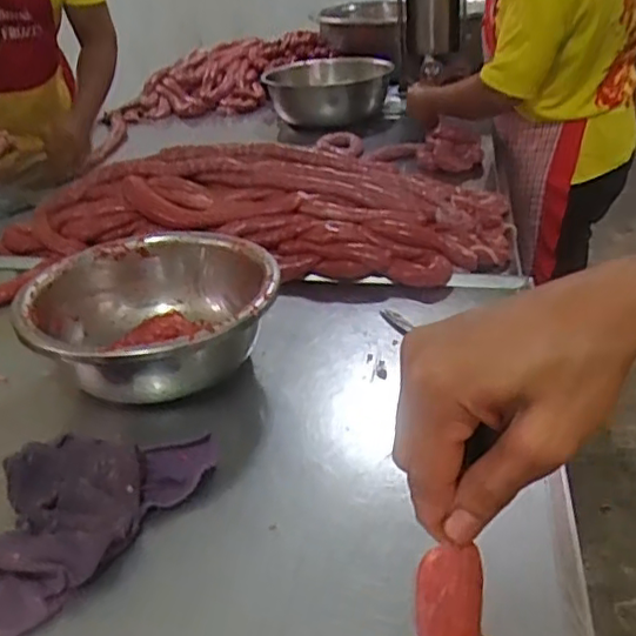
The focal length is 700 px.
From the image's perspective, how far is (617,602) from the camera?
144.4 centimetres

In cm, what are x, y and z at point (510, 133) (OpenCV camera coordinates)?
(39.9, -38.1, 146.2)

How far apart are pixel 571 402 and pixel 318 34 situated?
2.02m

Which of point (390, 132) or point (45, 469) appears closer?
point (45, 469)

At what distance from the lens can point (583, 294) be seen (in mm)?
292

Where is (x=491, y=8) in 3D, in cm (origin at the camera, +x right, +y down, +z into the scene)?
(31.9, -56.6, 130.1)

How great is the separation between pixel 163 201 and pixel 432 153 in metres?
0.64

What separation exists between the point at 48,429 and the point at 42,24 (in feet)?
3.48

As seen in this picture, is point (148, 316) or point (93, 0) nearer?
point (148, 316)

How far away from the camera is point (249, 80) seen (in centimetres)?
200.5

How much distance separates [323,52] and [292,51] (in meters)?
0.09

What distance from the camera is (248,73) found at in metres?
2.01

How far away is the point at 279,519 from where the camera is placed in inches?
24.40

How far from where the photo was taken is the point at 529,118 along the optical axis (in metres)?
1.41

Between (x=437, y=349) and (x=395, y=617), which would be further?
(x=395, y=617)

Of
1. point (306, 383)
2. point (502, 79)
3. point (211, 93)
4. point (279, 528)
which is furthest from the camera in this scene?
point (211, 93)

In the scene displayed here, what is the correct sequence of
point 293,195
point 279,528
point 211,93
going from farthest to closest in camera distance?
point 211,93 → point 293,195 → point 279,528

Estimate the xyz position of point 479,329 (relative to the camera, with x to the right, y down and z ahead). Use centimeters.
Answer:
(6.6, 0.5, 28.8)

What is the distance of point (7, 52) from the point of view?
1466 mm

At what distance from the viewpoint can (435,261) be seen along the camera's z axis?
99.1cm

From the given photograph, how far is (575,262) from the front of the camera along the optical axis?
1.68 metres

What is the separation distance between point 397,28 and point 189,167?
2.890 feet

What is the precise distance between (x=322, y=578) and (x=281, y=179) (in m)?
0.66
